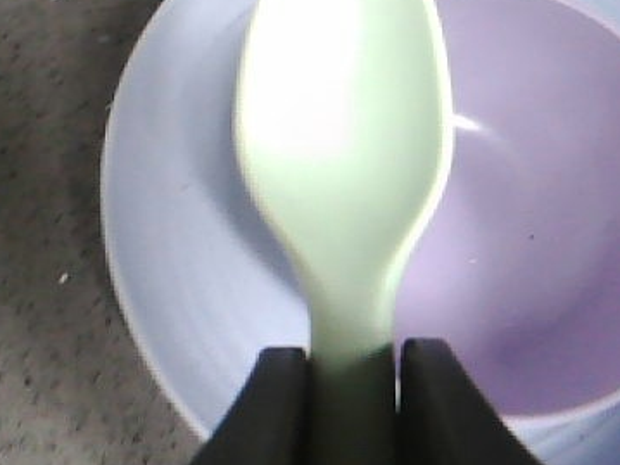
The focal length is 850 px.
### Find the distance between pixel (223, 121) and the camera. Use centimeters.
29.4cm

### Which object lies further away from the lens, pixel (159, 410) or pixel (398, 21)?
pixel (159, 410)

### From the camera, how far is pixel (598, 166)? Use centimeters.
29.6cm

### What depth would a depth sensor at the camera report for pixel (494, 47)? Use centimeters.
28.9cm

### If I'm looking through this camera, how far away is pixel (468, 253)? Use centimeters.
30.0cm

### Camera-to-pixel (565, 220) range? Use centimeters.
30.1cm

